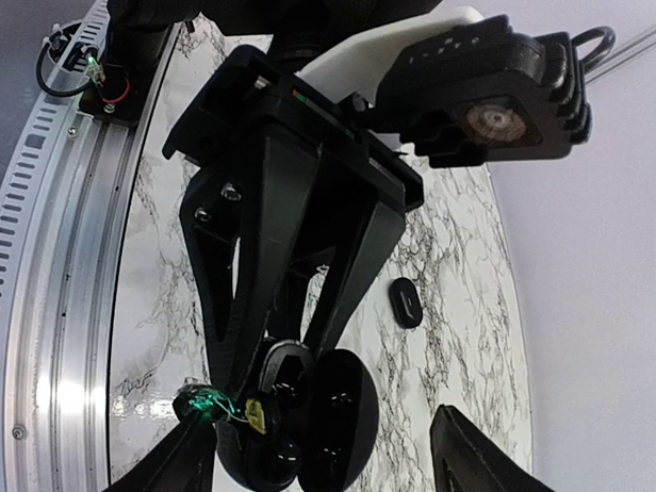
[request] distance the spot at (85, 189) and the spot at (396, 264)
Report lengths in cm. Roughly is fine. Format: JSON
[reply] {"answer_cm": 38}
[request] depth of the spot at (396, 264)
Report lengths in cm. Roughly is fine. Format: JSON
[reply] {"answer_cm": 49}
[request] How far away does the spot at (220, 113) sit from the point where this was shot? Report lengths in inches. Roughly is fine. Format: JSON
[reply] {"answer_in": 5}
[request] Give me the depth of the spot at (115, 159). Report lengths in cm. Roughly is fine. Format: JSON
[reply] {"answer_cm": 31}
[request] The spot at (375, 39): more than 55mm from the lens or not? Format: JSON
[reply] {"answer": true}
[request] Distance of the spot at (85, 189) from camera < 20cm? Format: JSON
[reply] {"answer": false}
